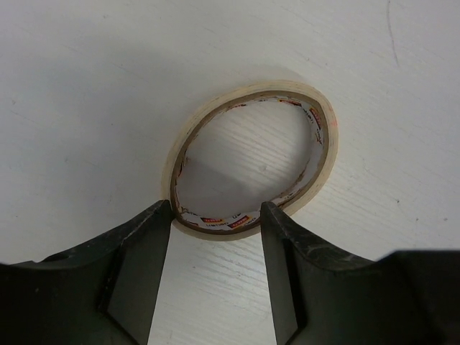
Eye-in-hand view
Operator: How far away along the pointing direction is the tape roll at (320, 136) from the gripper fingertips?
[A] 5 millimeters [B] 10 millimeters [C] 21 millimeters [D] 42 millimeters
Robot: D
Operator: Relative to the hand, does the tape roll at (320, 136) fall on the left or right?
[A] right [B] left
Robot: A
